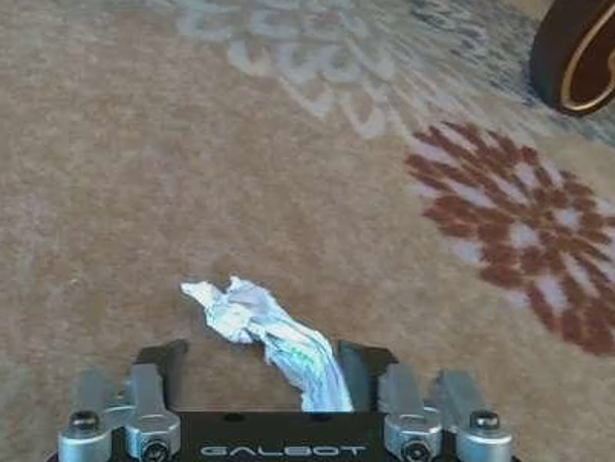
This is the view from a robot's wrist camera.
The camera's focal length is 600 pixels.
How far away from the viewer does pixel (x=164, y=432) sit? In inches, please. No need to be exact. 5 inches.
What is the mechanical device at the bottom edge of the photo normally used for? It is a gripper, used for grasping and picking up objects.
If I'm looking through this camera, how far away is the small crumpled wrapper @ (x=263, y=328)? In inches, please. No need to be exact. 9 inches.
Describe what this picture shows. A robot gripper is over a patterned tan carpet with a crumpled, pale wrapper or tissue between its fingers, and part of a dark brown curved object is visible in the top right corner.
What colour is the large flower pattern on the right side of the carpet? The flower pattern is reddish-brown with pale pinkish patches.
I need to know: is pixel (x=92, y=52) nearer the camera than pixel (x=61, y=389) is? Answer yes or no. No.
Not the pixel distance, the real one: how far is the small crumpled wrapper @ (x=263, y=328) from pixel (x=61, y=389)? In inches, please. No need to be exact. 3 inches.
